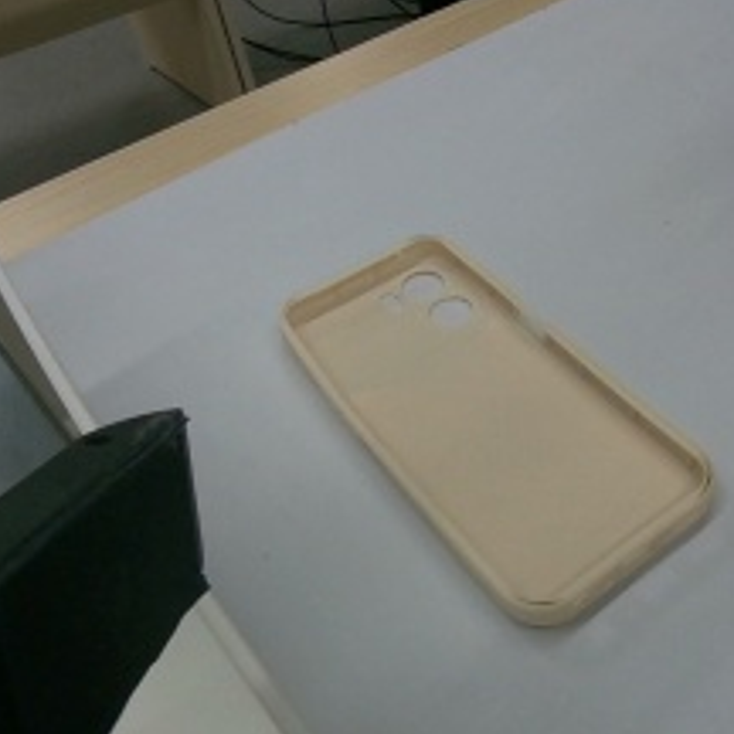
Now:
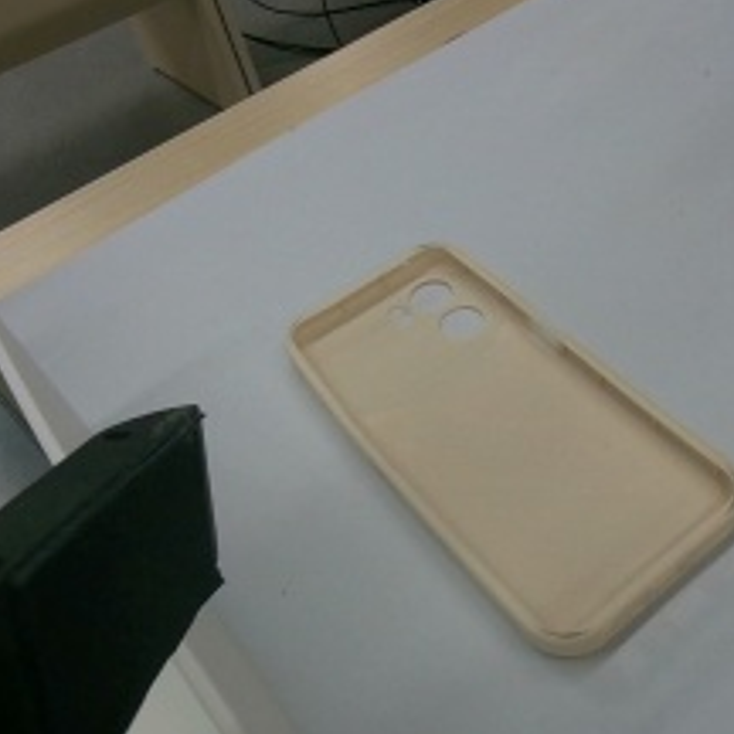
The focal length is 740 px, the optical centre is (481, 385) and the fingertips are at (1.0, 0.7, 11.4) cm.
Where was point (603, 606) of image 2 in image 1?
[575, 579]
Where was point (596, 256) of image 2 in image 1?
[584, 256]
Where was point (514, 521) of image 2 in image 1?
[494, 498]
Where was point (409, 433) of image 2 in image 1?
[396, 412]
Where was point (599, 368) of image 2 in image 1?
[582, 360]
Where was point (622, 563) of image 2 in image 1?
[596, 540]
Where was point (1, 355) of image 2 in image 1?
[14, 302]
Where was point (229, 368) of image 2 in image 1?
[222, 343]
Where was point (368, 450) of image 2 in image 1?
[356, 425]
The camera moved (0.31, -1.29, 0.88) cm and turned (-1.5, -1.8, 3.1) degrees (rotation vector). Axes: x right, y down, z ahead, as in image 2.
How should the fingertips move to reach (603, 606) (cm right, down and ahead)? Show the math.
In image 1: (575, 579)
Lens distortion: small
Corrected for the turn = (575, 579) rotated by (1.5, 1.8, -3.1) degrees = (608, 553)
Disparity in y = 553 − 606 = -53 px
Pixels from centre = 553 − 385 = 168 px
Depth = (focal length × move down − pixels from centre × move ahead) / disparity = (740 × (-1.29) − 168 × 0.88) / (-53) = (-954.6 − 147.84) / (-53) = -1102.44 / (-53) = 20.8 cm
Right of the camera = (x − centre x) × depth / focal length = (603 − 481) × 20.8 / 740 = 3.4 cm
Down from the camera = (y − centre y) × depth / focal length = (606 − 385) × 20.8 / 740 = 6.2 cm
Offset = (right, down, depth) − fingertips = (3.4, 6.2, 20.8) − (1.0, 0.7, 11.4) = (2.4, 5.5, 9.4) cm
Would the fingertips close on that exact spot? no
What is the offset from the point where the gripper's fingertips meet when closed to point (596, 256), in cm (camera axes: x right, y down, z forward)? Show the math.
In image 1: (584, 256)
Lens distortion: small
Corrected for the turn = (584, 256) rotated by (1.5, 1.8, -3.1) degrees = (601, 229)
Disparity in y = 229 − 256 = -27 px
Pixels from centre = 229 − 385 = -156 px
Depth = (focal length × move down − pixels from centre × move ahead) / disparity = (740 × (-1.29) − (-156) × 0.88) / (-27) = (-954.6 − (-137.28)) / (-27) = -817.32 / (-27) = 30.3 cm
Right of the camera = (x − centre x) × depth / focal length = (596 − 481) × 30.3 / 740 = 4.7 cm
Down from the camera = (y − centre y) × depth / focal length = (256 − 385) × 30.3 / 740 = -5.3 cm
Offset = (right, down, depth) − fingertips = (4.7, -5.3, 30.3) − (1.0, 0.7, 11.4) = (3.7, -6.0, 18.9) cm
Would the fingertips close on that exact spot? no
